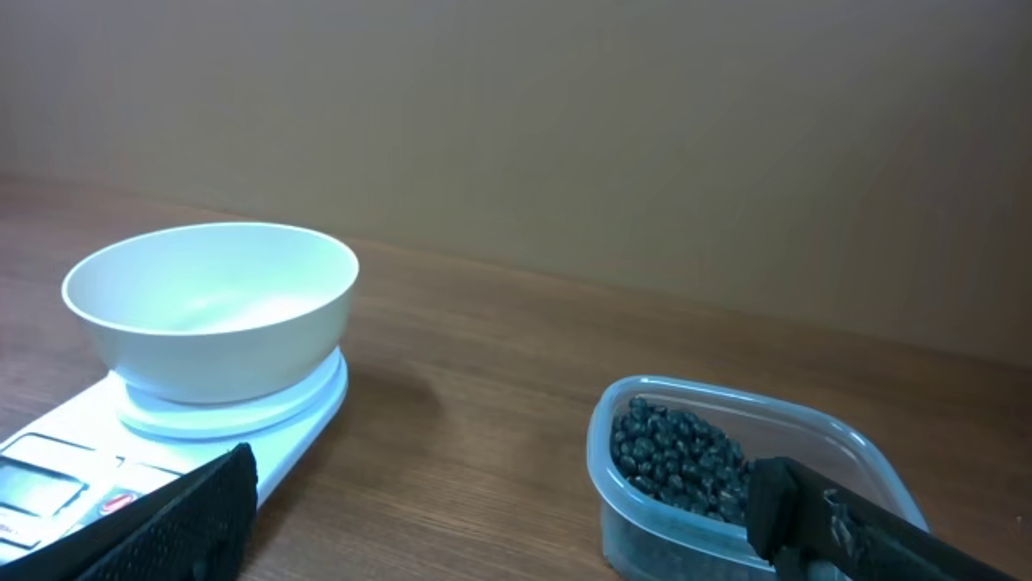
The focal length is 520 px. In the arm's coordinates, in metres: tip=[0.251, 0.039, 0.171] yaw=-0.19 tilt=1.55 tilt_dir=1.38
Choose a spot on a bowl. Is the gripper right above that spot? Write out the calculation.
Bowl: pixel (210, 299)
Where the gripper would land: below the picture
Gap right in the picture ≈ -0.217 m
Gap up in the picture ≈ 0.282 m
Picture right, in the arm's axes = (cos(yaw), sin(yaw)) = (cos(-0.19), sin(-0.19)) = (0.982, -0.189)
Picture up, in the arm's axes = (-sin(yaw), cos(yaw)) = (0.189, 0.982)
Move = gap right * picture right + gap up * picture up = -0.217 * (0.982, -0.189) + 0.282 * (0.189, 0.982) = (-0.160, 0.318) m
New position = tip + move = (0.251, 0.039) + (-0.160, 0.318) = (0.091, 0.357) m
Length of the move = sqrt((-0.160)^2 + 0.318^2) = 0.356 m
Lined up (within 0.02 m)? 0.356 >= 0.02, so no
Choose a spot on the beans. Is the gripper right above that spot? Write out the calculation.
Beans: pixel (679, 451)
Where the gripper would land: below the picture
Gap right in the picture ≈ 0.104 m
Gap up in the picture ≈ 0.144 m
Picture right, in the arm's axes = (cos(yaw), sin(yaw)) = (cos(-0.19), sin(-0.19)) = (0.982, -0.189)
Picture up, in the arm's axes = (-sin(yaw), cos(yaw)) = (0.189, 0.982)
Move = gap right * picture right + gap up * picture up = 0.104 * (0.982, -0.189) + 0.144 * (0.189, 0.982) = (0.129, 0.122) m
New position = tip + move = (0.251, 0.039) + (0.129, 0.122) = (0.380, 0.161) m
Length of the move = sqrt(0.129^2 + 0.122^2) = 0.178 m
Lined up (within 0.02 m)? 0.178 >= 0.02, so no
